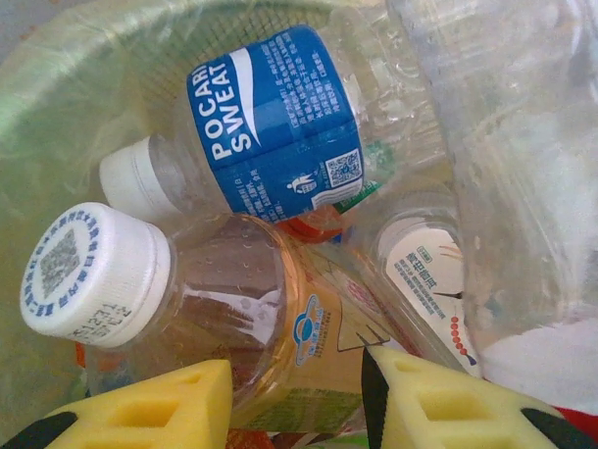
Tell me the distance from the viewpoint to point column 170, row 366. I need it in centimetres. 10.1cm
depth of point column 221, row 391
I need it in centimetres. 8.2cm
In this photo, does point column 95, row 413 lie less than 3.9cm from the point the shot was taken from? no
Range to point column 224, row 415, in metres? 0.086m
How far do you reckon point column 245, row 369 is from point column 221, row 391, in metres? 0.018m
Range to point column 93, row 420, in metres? 0.062m
